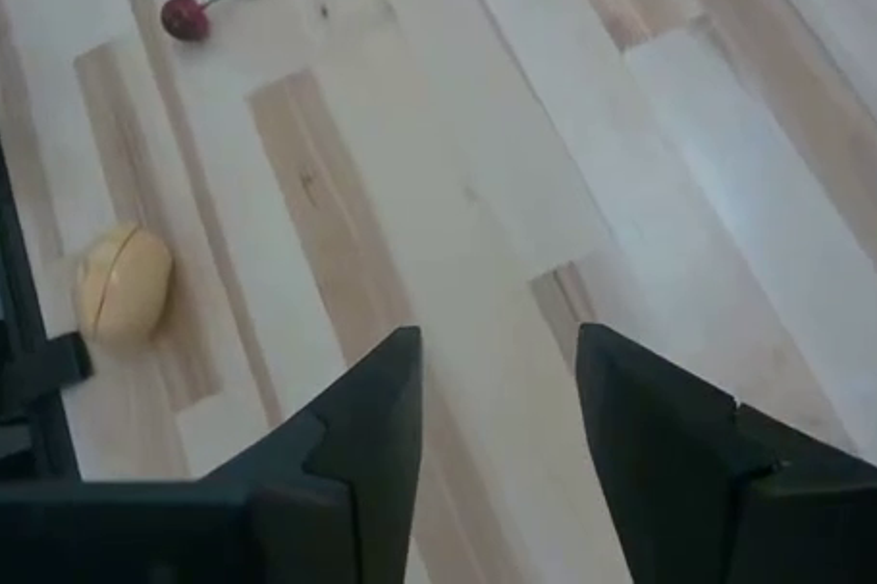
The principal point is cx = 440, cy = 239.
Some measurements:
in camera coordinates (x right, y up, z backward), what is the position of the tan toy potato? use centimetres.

(-14.1, -1.0, -27.9)

